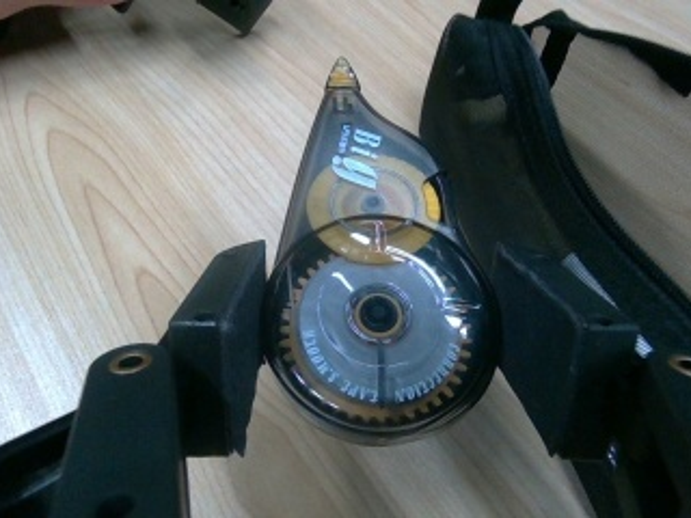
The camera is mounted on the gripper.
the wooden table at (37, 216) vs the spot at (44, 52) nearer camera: The wooden table at (37, 216)
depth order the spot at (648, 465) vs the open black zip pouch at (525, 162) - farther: The open black zip pouch at (525, 162)
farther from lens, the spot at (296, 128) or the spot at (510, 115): The spot at (296, 128)
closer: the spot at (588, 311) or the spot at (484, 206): The spot at (588, 311)
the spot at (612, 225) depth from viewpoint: 4.6 in
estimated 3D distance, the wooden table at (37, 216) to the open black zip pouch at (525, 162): 7.2 in
